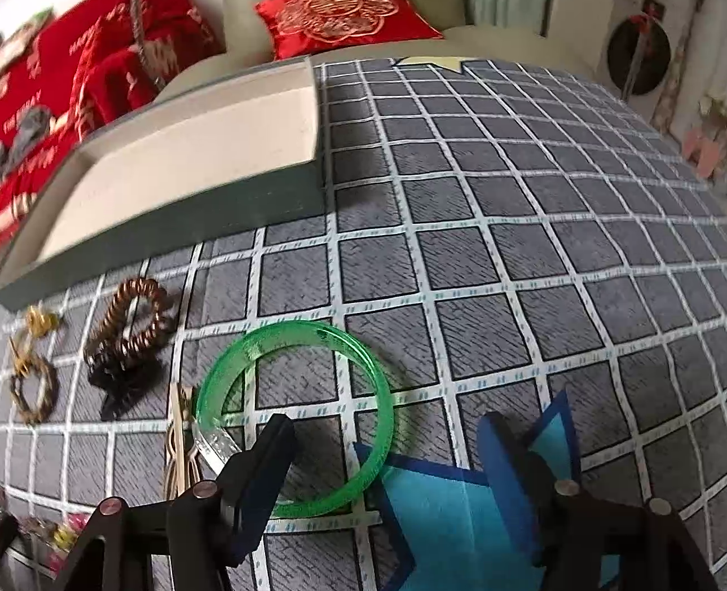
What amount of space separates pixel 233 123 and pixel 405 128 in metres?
0.15

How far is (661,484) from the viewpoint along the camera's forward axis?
90mm

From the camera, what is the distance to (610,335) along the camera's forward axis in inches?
5.22

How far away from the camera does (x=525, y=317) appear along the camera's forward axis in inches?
5.60

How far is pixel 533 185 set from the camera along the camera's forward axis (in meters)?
0.19

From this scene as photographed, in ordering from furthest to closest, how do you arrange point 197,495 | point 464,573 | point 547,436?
point 547,436 → point 464,573 → point 197,495

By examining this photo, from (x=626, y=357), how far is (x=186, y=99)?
0.41 meters

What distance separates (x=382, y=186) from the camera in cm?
19.7

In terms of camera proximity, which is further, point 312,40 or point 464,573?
point 312,40

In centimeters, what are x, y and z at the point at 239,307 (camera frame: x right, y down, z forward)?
(-5.9, 0.5, 15.7)

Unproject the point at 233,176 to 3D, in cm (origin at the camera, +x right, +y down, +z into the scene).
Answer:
(-8.8, -8.2, 21.6)

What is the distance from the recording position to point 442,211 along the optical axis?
0.18m

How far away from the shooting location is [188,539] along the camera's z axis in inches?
2.07

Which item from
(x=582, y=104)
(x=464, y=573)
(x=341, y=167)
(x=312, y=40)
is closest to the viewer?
(x=464, y=573)

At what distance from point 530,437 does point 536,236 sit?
10.7cm

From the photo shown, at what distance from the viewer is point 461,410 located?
122mm

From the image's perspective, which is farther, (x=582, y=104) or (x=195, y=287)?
(x=582, y=104)

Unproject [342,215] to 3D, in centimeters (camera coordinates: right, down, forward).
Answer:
(-1.2, -4.4, 18.6)

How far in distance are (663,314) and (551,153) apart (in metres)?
0.14

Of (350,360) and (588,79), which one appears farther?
(588,79)

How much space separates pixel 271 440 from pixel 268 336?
0.05m

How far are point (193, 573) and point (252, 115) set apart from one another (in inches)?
12.60

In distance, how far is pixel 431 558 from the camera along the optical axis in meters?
0.09
